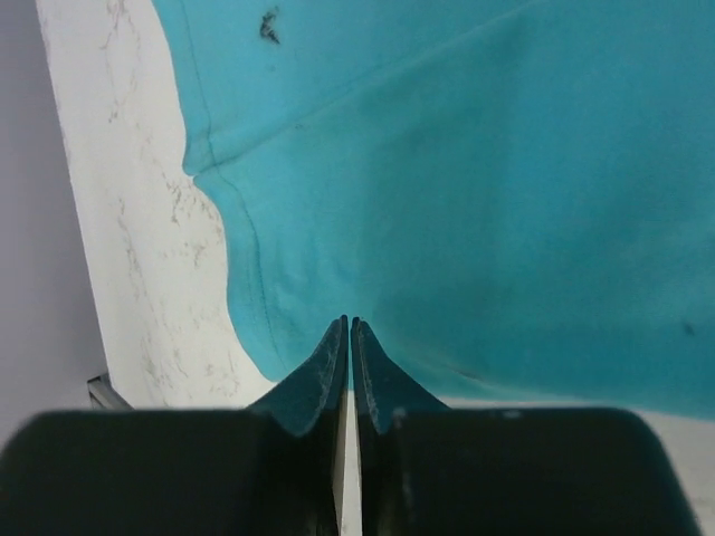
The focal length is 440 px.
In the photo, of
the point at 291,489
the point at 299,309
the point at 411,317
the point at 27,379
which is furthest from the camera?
the point at 27,379

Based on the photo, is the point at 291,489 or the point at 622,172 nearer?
the point at 291,489

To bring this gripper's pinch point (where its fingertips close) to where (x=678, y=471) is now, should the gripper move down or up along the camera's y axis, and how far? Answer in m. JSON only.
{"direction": "down", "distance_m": 0.032}

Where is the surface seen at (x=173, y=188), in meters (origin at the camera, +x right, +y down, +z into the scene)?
(-0.102, -0.045, 0.244)

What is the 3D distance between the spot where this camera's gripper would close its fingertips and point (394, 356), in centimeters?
2.2

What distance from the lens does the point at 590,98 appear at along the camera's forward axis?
10.1cm

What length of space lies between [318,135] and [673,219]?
0.368ft

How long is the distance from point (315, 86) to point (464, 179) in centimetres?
6.8

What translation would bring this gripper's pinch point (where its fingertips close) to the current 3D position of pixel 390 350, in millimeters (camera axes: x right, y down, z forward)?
(15, 9, 10)

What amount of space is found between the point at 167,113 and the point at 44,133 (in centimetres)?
21.6

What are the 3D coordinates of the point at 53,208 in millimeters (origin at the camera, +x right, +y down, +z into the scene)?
(-272, -55, 389)

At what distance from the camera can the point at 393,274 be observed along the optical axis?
0.495 ft

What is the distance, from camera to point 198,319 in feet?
0.870

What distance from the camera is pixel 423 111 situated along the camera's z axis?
0.130 meters

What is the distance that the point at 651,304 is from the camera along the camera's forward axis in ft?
0.340

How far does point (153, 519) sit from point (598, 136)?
11.3cm

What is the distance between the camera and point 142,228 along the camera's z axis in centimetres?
28.3

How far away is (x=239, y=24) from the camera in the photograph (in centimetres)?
17.7

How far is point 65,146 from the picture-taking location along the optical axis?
337 mm

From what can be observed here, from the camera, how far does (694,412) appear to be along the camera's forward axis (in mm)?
104

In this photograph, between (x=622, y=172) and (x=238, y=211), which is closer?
(x=622, y=172)

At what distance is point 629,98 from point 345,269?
10.1 centimetres

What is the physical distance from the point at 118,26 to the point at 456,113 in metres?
0.217

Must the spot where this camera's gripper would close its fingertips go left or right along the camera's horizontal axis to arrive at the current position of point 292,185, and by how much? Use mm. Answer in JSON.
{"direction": "left", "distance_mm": 23}

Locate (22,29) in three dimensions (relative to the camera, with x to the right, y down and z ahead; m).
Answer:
(-0.254, -0.183, 0.332)

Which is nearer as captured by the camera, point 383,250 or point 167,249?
point 383,250

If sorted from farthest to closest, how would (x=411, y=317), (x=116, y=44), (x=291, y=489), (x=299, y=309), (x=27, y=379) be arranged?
(x=27, y=379) > (x=116, y=44) > (x=299, y=309) > (x=411, y=317) > (x=291, y=489)
